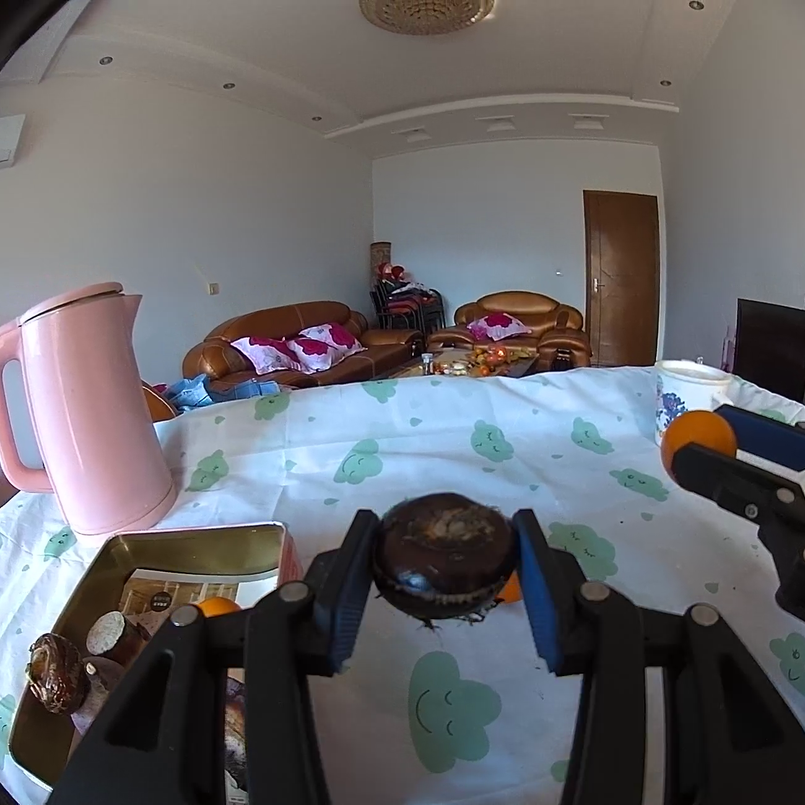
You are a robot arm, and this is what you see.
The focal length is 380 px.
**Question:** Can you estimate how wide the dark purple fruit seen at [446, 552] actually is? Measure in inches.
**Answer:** 1.5 in

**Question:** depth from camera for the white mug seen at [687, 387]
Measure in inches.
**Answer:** 13.7 in

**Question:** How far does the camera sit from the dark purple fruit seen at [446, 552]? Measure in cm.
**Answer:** 9.5 cm

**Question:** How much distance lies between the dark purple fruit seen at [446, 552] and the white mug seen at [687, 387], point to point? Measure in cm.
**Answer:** 37.1 cm

